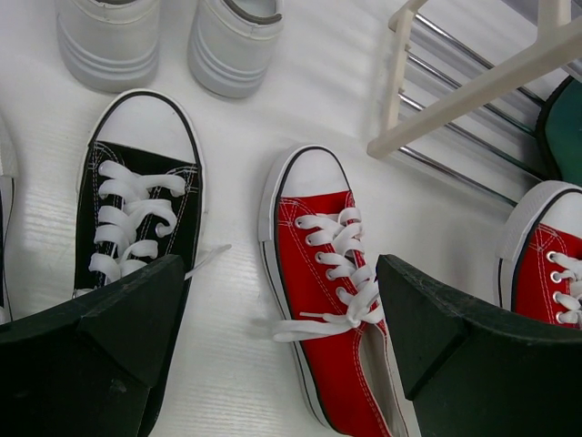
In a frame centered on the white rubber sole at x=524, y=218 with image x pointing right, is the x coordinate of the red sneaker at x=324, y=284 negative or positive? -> Negative
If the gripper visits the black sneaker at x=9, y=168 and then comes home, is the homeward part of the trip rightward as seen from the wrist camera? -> Yes
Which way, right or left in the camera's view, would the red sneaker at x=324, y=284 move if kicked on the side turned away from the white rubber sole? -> Right
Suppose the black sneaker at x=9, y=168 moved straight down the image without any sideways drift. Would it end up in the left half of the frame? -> Yes
